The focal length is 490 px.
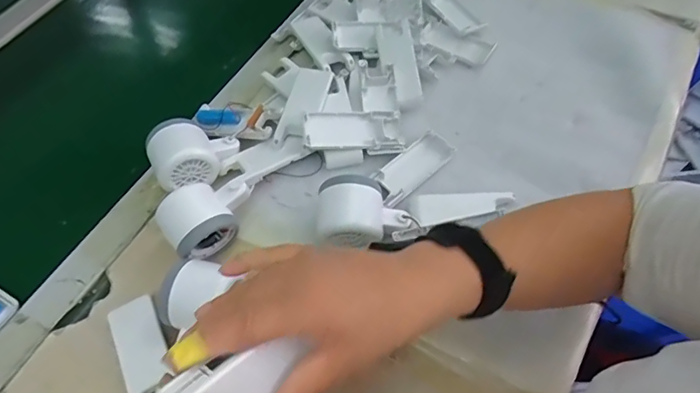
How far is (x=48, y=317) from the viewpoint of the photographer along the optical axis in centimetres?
43.3

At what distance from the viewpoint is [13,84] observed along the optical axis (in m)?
0.576

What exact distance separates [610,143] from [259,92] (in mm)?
373

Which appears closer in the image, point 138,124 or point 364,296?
point 364,296

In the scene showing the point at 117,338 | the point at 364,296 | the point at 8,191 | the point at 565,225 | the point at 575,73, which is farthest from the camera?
the point at 8,191

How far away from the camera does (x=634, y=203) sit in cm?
34.4

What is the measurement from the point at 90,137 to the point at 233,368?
462 mm

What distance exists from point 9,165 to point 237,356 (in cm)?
49.6

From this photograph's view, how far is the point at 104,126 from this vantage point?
1.972 ft

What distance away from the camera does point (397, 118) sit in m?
0.507

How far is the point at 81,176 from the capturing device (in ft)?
1.980

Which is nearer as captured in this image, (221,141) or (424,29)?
(221,141)

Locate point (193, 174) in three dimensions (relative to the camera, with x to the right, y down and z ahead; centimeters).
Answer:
(-14.7, -2.1, 45.7)

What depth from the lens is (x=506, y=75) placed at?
1.819 feet

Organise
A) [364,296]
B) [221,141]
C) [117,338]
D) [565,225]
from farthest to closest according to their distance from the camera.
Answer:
[221,141] > [117,338] > [565,225] > [364,296]

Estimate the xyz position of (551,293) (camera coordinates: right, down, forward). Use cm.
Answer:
(15.0, 7.3, 36.4)

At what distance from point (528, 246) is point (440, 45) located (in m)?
0.291

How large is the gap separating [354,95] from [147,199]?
0.237 m

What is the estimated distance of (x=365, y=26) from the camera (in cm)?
54.1

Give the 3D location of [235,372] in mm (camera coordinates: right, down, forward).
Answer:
(-61, 93, 257)

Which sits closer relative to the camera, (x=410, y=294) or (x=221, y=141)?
(x=410, y=294)

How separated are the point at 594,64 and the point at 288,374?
1.507 ft

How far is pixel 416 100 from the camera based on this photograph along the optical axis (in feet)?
1.710
